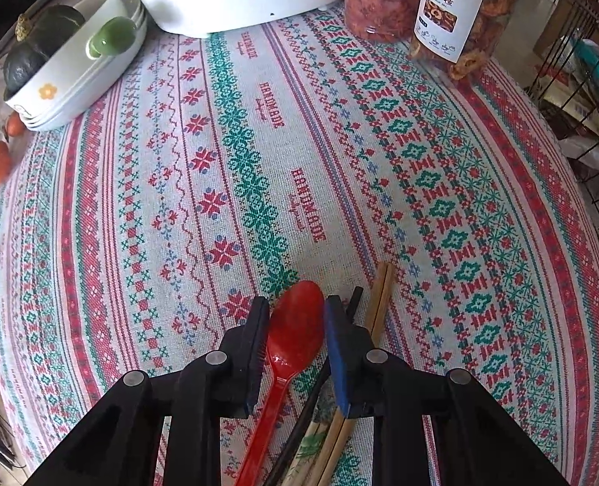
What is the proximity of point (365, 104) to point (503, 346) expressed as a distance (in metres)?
0.163

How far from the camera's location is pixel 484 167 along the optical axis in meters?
0.135

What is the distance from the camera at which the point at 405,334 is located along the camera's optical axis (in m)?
0.122

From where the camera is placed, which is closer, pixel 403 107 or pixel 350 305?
pixel 350 305

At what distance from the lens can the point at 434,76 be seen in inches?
6.07

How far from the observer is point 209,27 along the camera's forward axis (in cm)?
16.6

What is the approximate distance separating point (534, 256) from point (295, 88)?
0.182 metres

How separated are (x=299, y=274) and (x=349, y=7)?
0.194 metres

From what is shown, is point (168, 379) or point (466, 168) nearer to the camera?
point (168, 379)

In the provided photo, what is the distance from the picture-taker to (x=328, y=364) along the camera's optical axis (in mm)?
122

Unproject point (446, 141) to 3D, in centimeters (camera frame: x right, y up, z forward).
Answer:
(8.9, 6.0, 14.1)

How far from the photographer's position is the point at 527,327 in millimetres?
111

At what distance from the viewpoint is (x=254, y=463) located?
11.0 cm

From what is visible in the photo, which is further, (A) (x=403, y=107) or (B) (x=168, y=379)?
(A) (x=403, y=107)

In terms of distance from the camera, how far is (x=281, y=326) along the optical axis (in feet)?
0.407

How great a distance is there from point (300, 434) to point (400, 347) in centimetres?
6.6

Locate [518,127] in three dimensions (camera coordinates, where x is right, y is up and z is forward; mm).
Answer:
(157, 81, 138)

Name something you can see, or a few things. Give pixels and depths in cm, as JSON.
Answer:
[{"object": "black chopstick", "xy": [355, 297], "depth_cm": 12.8}, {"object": "red plastic spoon", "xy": [294, 336], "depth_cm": 12.2}, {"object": "patterned tablecloth", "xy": [260, 147], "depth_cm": 15.2}]
